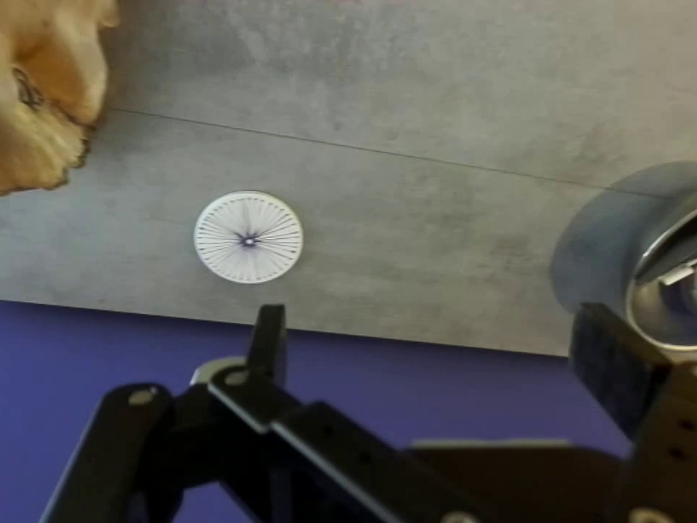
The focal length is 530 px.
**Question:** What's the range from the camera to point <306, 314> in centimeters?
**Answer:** 59.5 centimetres.

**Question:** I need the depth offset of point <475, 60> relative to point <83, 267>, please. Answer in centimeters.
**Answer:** -7.8 centimetres.

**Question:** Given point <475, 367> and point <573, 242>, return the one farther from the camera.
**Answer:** Point <475, 367>.

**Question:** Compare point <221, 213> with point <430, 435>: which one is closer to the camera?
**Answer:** Point <221, 213>.

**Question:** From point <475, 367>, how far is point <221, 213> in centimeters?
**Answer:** 36.9 centimetres.

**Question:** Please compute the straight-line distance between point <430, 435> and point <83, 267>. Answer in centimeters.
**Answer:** 41.5 centimetres.

